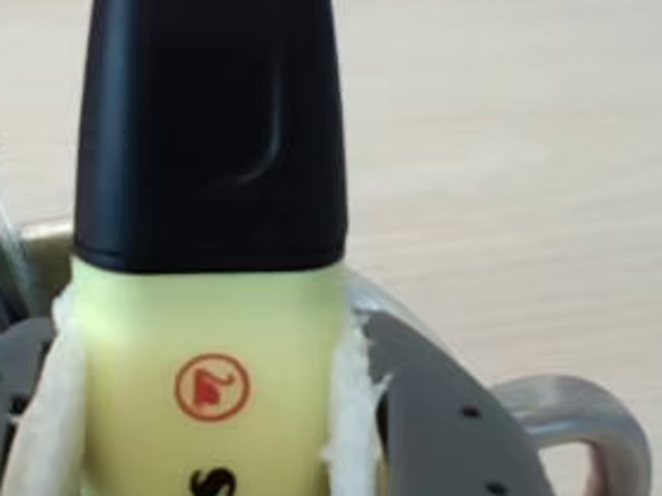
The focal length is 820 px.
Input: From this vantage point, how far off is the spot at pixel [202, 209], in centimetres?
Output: approx. 9.9 centimetres
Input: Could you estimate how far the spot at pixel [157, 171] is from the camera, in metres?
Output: approx. 0.098 metres
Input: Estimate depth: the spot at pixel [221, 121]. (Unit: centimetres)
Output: approx. 9.9 centimetres
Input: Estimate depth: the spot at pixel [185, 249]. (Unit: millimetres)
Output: approx. 99 millimetres
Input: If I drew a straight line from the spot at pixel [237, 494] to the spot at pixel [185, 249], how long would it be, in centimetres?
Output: approx. 3.3 centimetres
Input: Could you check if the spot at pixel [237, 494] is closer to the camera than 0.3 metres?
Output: yes
